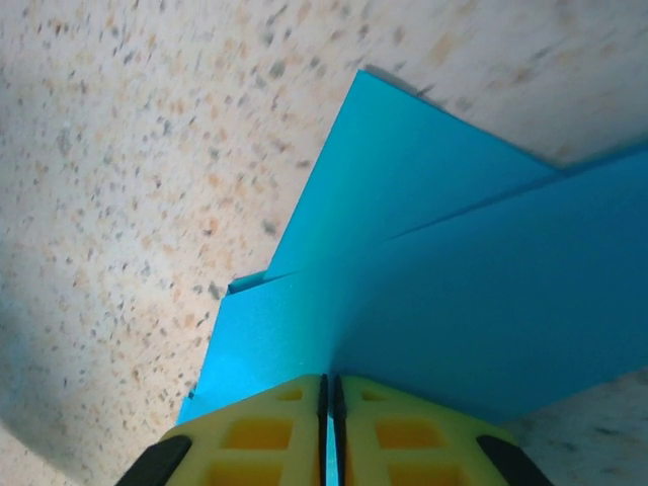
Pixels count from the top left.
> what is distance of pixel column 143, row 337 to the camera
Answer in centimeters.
12.6 centimeters
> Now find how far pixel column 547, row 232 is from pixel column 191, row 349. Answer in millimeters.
98 millimeters
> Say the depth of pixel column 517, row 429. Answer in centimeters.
7.7 centimeters
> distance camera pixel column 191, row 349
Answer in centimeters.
11.7 centimeters
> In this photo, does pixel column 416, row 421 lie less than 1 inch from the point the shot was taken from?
No
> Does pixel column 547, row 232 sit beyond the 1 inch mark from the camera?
Yes
